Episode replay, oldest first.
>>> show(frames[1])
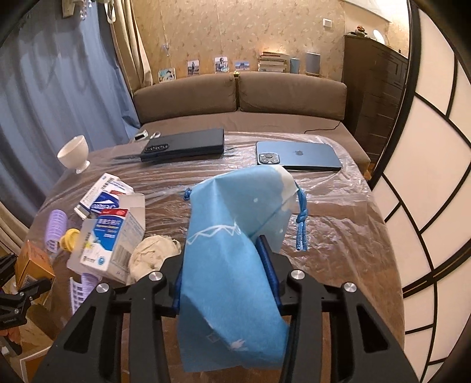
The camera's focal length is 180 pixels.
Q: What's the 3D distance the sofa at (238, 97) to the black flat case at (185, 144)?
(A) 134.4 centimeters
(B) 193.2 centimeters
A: (A)
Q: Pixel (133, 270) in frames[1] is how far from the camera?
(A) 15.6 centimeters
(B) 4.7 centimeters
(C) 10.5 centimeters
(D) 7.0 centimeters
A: (A)
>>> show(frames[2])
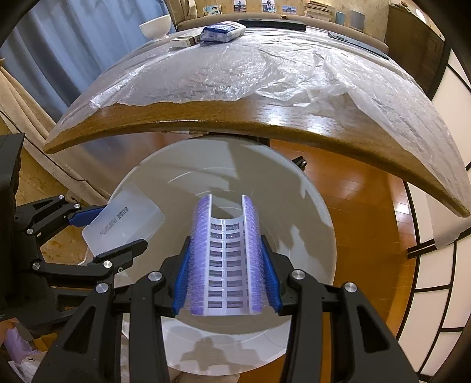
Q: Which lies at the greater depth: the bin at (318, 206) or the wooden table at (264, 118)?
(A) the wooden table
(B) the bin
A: (B)
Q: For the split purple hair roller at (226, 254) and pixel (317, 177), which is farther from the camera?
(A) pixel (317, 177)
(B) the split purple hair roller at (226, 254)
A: (A)
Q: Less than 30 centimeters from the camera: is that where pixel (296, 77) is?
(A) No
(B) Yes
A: (B)
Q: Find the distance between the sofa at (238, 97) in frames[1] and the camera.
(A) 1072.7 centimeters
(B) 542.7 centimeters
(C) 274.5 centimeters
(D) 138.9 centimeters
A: (D)
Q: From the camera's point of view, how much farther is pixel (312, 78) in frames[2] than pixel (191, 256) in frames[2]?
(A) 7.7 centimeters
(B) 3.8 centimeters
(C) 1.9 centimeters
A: (B)
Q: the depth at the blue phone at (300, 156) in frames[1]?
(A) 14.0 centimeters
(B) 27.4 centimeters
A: (B)
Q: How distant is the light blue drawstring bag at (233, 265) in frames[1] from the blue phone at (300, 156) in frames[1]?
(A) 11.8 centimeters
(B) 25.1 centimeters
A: (B)
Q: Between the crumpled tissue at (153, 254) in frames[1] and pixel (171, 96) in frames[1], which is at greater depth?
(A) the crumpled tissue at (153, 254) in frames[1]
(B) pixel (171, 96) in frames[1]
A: (B)
